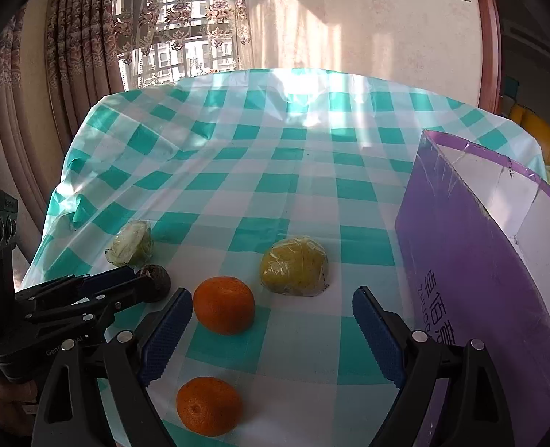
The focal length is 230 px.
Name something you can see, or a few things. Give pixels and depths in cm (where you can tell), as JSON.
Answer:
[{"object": "green-and-white checked tablecloth", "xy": [308, 163], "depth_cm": 37.2}, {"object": "wrapped yellow fruit", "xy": [293, 266], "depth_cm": 17.4}, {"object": "open purple box", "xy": [472, 280]}]

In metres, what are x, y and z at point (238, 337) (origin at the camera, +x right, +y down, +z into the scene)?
(-0.028, 0.085, 0.152)

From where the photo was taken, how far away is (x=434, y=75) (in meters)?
0.516

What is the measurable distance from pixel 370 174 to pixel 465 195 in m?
0.269

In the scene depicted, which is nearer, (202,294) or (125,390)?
(125,390)

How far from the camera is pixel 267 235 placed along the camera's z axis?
237 millimetres

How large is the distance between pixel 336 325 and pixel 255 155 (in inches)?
13.29

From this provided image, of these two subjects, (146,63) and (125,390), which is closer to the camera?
(125,390)

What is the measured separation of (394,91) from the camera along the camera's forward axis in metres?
0.443

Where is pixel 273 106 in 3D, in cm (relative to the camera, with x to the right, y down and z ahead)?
(-0.4, -30.1, 52.3)

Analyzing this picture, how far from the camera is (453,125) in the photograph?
359mm

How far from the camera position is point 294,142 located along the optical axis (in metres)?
0.461

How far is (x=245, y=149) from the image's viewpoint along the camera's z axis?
44.1 centimetres

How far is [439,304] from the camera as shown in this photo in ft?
0.350

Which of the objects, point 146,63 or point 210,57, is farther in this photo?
point 210,57

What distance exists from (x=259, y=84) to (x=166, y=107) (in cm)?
24.8

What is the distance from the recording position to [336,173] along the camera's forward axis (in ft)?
1.132
